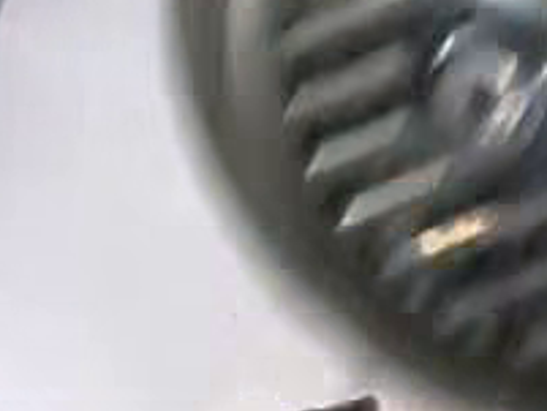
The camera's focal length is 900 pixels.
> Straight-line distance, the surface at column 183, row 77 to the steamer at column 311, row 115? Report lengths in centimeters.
7.7
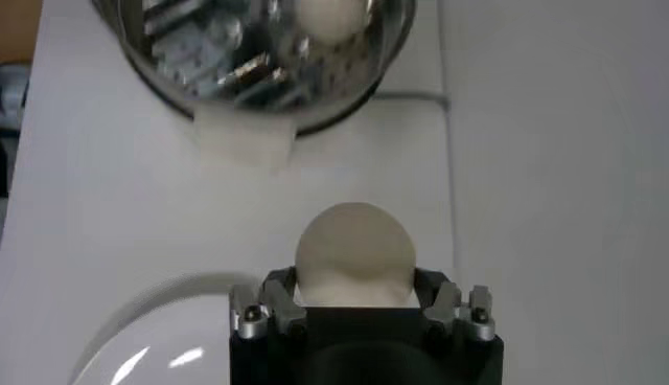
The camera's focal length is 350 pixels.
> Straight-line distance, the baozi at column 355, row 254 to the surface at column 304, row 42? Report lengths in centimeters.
25.6
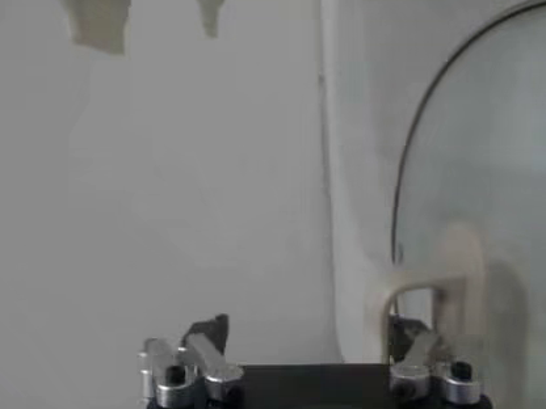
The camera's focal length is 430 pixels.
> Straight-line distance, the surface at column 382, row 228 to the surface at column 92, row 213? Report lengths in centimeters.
36.5
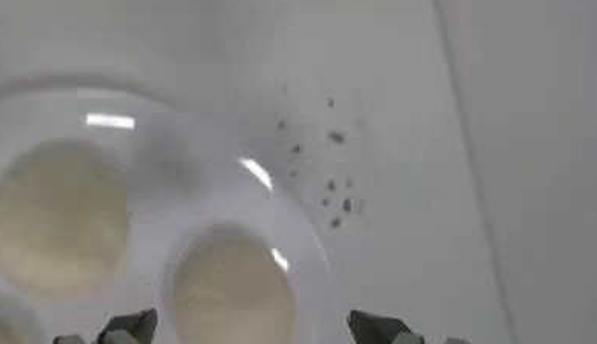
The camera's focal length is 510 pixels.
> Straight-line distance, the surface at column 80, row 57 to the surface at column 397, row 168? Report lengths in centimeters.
26.7
